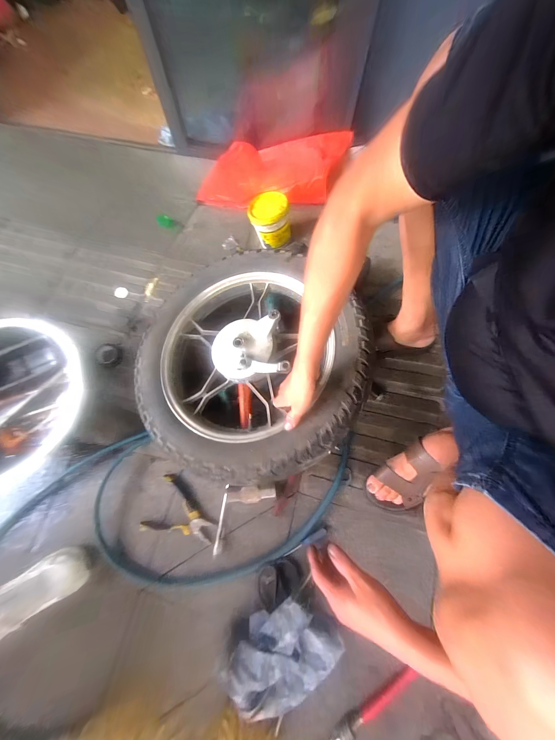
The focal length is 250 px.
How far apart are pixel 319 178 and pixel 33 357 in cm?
95.5

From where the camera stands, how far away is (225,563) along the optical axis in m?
0.546

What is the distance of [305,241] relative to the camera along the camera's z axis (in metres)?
0.818

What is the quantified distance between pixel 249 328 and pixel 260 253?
21.2cm

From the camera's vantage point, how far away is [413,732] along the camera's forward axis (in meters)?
0.437

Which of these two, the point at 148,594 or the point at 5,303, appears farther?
the point at 5,303

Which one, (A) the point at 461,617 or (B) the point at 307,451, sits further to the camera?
(B) the point at 307,451

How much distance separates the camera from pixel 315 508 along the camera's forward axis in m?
0.564

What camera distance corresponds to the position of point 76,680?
49.1 cm

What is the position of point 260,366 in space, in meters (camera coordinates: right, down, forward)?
(-0.036, -0.007, 0.518)

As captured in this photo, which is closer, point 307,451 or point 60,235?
point 307,451

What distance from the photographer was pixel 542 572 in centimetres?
15.8

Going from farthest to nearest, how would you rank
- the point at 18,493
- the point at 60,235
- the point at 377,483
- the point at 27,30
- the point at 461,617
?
the point at 27,30
the point at 60,235
the point at 18,493
the point at 377,483
the point at 461,617

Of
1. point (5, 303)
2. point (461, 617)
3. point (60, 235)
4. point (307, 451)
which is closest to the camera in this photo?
point (461, 617)

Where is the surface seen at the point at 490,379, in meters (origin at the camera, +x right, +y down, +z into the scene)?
(0.253, 0.011, 0.291)

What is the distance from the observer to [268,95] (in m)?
1.154

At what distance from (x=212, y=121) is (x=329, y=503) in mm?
1728

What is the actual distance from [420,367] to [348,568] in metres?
0.473

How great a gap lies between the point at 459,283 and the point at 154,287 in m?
0.801

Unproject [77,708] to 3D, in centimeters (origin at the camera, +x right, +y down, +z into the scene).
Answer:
(-38.8, 65.7, 47.6)

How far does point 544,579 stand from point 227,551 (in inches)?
22.16

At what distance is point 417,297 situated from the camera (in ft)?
1.575

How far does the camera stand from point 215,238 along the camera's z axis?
2.865 feet
